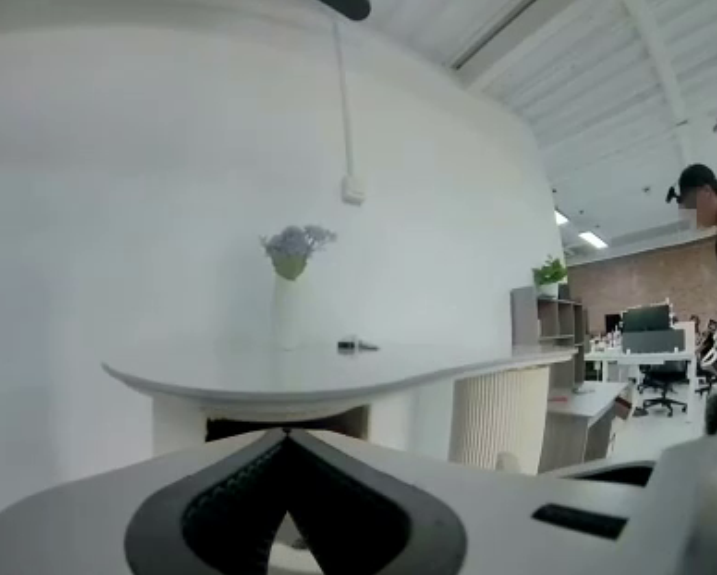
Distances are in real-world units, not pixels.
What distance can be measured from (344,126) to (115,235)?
0.964m

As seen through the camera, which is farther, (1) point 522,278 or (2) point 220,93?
(1) point 522,278

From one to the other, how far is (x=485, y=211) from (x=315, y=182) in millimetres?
1013

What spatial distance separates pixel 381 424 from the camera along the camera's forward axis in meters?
0.969

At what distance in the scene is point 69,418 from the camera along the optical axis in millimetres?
472

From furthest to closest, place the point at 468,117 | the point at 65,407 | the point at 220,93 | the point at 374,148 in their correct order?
the point at 468,117, the point at 374,148, the point at 220,93, the point at 65,407

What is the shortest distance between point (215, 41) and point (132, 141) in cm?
60.1

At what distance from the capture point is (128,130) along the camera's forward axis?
63.1cm

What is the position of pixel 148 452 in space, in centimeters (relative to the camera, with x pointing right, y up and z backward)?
(-58.1, -49.6, -58.7)

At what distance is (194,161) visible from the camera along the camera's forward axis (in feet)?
2.452

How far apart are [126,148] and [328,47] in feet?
3.495

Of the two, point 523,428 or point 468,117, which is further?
point 468,117

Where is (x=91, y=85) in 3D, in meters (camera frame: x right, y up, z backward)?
(-0.880, 0.737, -0.552)

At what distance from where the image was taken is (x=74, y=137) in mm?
529

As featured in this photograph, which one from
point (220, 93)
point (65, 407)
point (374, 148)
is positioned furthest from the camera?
point (374, 148)

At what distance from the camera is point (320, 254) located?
0.950m

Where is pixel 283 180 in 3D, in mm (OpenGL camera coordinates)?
(-249, 378, -908)

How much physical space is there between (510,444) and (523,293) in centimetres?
101.4

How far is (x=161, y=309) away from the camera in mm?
659

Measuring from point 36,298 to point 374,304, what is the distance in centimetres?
111.8

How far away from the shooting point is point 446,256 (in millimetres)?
1289

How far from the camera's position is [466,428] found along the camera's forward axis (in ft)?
2.307

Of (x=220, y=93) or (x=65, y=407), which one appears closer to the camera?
(x=65, y=407)
